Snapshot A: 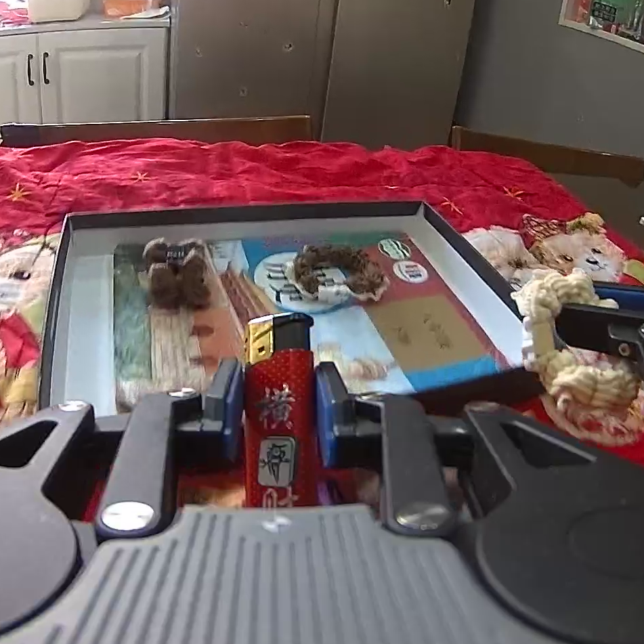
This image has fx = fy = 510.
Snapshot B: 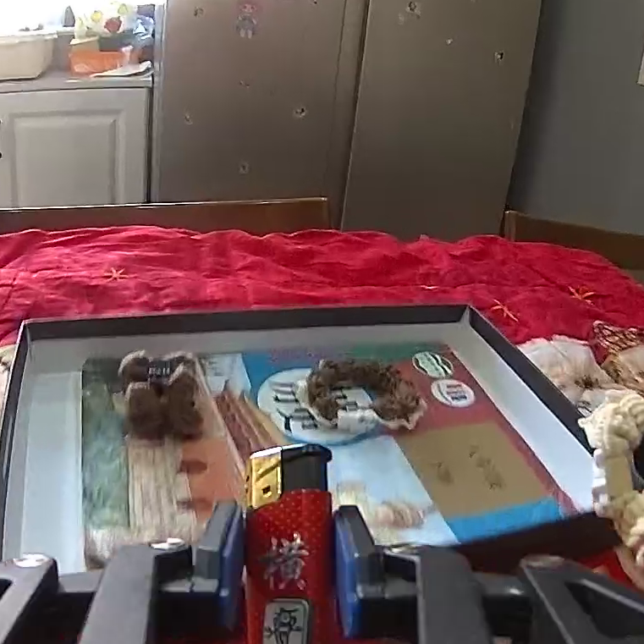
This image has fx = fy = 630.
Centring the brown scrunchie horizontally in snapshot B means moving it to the right.
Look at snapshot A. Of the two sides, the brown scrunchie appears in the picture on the left.
